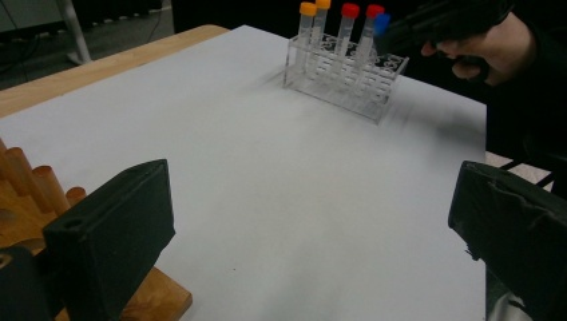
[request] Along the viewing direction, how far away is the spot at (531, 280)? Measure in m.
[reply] 0.063 metres
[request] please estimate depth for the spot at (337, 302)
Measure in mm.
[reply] 212 millimetres
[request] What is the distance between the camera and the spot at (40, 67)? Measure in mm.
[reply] 1533 millimetres
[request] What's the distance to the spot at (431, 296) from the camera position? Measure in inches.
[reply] 8.9 inches
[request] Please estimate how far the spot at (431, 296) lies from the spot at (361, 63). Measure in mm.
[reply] 291 millimetres
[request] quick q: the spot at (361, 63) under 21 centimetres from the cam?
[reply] no
